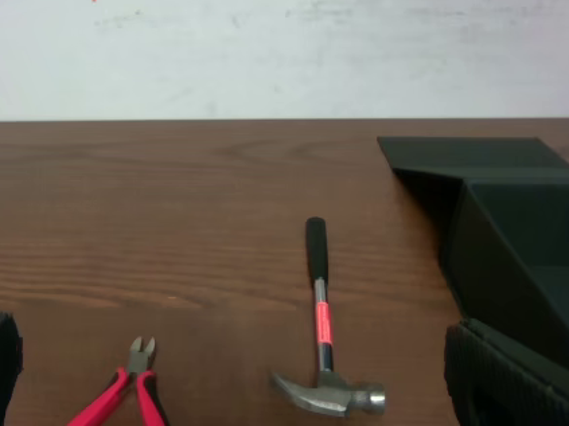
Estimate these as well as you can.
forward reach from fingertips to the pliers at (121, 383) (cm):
10.9
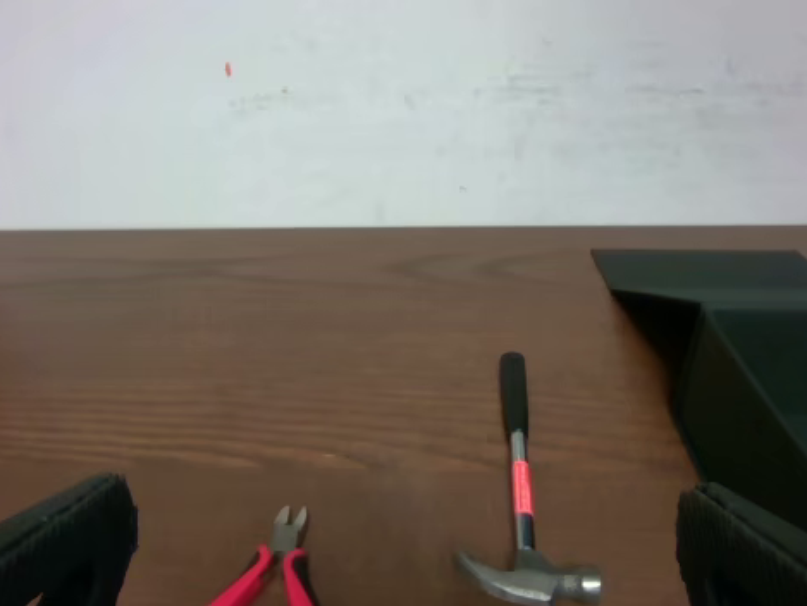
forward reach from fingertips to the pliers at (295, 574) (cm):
10.2
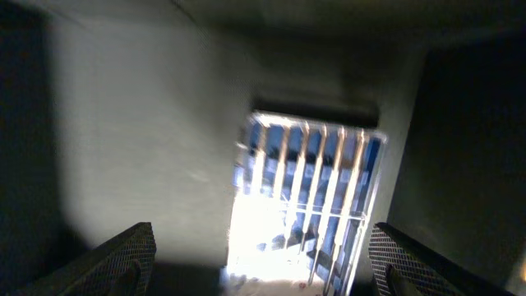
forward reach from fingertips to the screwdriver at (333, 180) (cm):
5.7
